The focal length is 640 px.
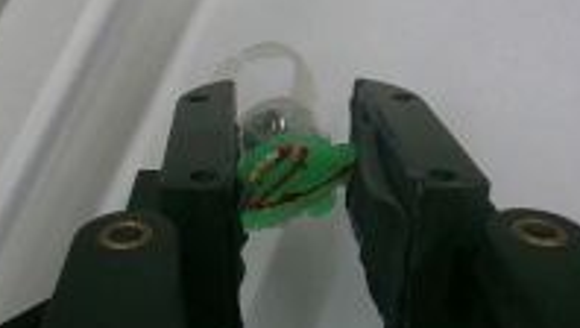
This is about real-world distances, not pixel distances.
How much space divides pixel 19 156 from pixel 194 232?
71 mm

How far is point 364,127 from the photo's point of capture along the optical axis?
0.340 feet

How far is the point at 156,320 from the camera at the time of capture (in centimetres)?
6.2

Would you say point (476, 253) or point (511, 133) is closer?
point (476, 253)

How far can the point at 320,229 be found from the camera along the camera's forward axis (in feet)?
0.427

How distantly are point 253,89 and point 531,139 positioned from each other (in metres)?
0.059

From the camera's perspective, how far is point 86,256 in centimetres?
7.1

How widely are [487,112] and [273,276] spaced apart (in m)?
0.057

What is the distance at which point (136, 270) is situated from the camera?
0.226 feet

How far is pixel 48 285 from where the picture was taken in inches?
4.95

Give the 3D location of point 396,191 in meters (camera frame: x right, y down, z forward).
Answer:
(0.014, 0.004, 0.087)

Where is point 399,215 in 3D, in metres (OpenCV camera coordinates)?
(0.014, 0.007, 0.084)

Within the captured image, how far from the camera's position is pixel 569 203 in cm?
13.3

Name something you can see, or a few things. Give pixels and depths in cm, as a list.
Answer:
- small charm (294, 177): 8.9 cm

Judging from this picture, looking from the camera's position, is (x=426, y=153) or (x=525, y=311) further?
(x=426, y=153)

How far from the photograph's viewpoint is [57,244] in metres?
0.128

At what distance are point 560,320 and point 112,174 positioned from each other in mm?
95

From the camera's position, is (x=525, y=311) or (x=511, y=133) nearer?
(x=525, y=311)
